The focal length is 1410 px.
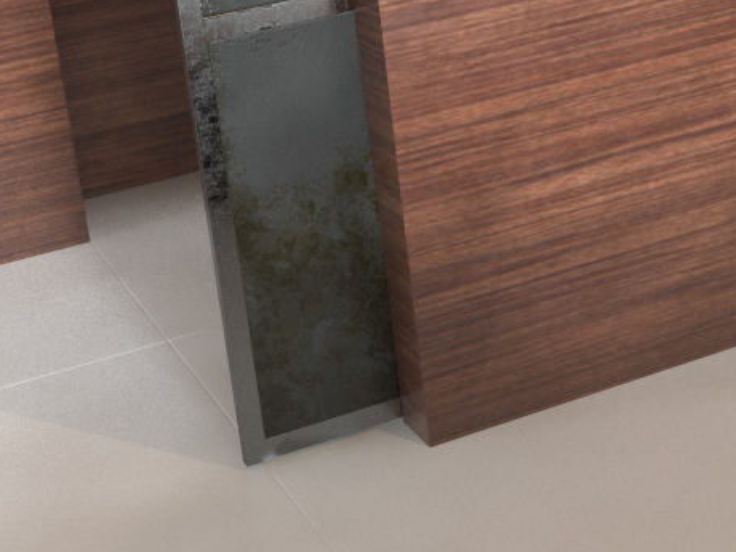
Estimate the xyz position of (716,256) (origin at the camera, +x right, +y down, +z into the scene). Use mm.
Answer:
(566, -36, 2384)

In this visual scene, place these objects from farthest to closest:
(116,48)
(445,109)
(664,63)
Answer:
(116,48) > (664,63) > (445,109)

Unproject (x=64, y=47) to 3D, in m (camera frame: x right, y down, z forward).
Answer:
(-0.73, -0.55, 3.35)

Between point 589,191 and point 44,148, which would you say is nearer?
point 589,191

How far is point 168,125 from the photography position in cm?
353

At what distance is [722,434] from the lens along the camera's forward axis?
2216mm

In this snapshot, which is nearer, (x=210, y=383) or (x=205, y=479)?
(x=205, y=479)

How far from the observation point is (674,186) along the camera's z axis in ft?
7.56

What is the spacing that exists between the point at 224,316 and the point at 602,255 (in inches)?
23.9

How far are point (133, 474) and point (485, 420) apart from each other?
56cm

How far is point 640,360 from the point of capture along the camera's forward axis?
7.83 ft

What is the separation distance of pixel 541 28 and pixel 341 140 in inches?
13.5

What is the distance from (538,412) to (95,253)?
1230 mm

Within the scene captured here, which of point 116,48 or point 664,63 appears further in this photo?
point 116,48

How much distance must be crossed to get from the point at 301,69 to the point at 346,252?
302mm

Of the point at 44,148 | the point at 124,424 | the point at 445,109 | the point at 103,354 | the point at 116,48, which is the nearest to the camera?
the point at 445,109

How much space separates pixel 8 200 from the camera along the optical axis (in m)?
3.11

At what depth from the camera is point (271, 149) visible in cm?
209

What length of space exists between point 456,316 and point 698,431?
0.40 m

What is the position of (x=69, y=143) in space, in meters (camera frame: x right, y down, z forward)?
(-0.67, -0.29, 3.13)

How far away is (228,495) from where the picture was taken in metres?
2.19

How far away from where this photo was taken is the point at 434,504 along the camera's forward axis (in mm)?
2120

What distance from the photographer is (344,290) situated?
2.22 m
